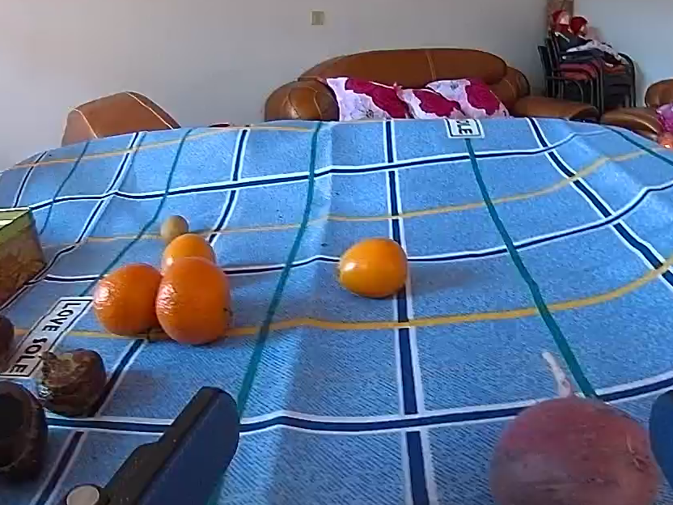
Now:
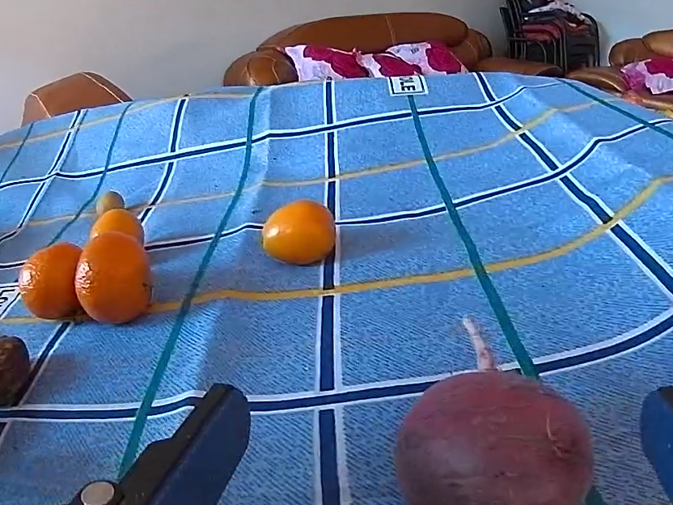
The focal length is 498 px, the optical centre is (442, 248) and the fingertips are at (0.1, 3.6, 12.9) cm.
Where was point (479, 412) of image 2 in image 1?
[572, 430]
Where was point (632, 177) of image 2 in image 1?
out of view
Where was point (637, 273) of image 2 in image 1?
out of view
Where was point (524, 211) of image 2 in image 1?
[581, 255]
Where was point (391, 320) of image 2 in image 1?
[465, 353]
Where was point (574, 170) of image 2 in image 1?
[626, 218]
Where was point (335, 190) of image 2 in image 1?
[399, 228]
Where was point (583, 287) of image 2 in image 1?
[638, 327]
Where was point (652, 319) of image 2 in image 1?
out of view
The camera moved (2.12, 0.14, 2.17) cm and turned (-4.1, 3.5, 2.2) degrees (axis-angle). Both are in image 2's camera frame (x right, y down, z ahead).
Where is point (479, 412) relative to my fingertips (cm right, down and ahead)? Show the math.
In image 1: (572, 430)
Lens distortion: too large to triangulate
Estimated depth ≈ 11.4 cm
Right of the camera ≈ 0.9 cm
Down from the camera ≈ 3.9 cm
From the fingertips = (right, down, depth) − fingertips = (0.9, 3.9, 11.4) − (0.1, 3.6, 12.9) = (0.8, 0.3, -1.5) cm
Between the fingers? yes
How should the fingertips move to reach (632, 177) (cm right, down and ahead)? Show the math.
In image 1: out of view, so can't triangulate
Estimated depth ≈ 27.2 cm
Right of the camera ≈ 11.0 cm
Down from the camera ≈ -4.1 cm
From the fingertips = (right, down, depth) − fingertips = (11.0, -4.1, 27.2) − (0.1, 3.6, 12.9) = (10.9, -7.7, 14.3) cm
Between the fingers? no
